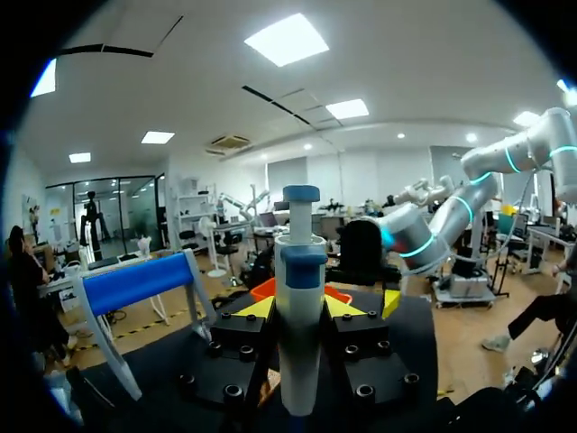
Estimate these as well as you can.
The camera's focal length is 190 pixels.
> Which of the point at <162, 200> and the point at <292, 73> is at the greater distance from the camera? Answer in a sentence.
That's the point at <162, 200>.
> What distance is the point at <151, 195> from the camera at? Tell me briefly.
Somewhere near 450 cm.
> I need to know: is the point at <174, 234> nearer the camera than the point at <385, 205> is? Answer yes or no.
No.
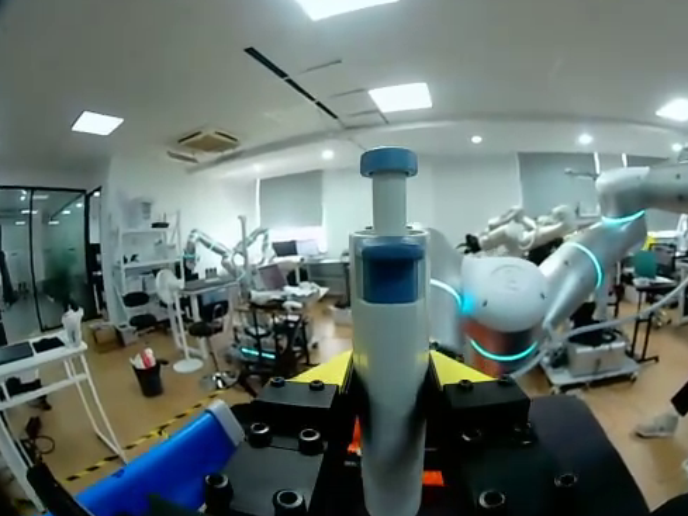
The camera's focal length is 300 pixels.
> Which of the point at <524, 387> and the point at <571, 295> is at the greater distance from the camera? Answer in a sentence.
That's the point at <524, 387>.
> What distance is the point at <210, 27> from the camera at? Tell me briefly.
Somewhere near 142 cm.
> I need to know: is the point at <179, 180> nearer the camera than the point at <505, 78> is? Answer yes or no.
No.
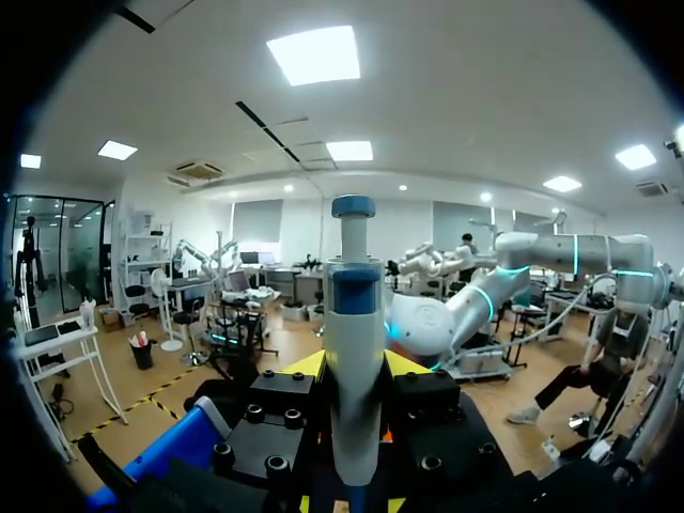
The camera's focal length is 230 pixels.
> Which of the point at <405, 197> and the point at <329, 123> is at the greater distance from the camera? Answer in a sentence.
That's the point at <405, 197>.
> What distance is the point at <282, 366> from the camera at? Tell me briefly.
Somewhere near 219 cm.
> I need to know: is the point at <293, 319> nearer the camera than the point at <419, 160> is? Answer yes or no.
No.
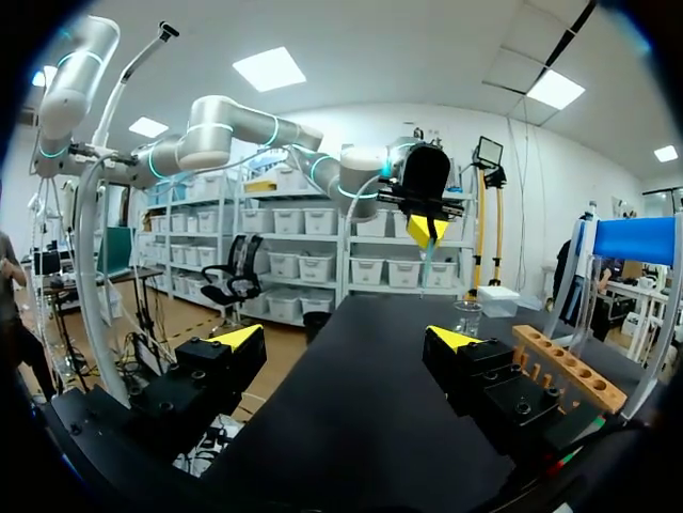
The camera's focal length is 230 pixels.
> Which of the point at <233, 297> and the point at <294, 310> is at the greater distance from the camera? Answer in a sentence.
That's the point at <294, 310>.
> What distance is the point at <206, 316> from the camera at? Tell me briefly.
Somewhere near 214 cm.
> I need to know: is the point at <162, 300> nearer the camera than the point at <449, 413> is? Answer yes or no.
No.
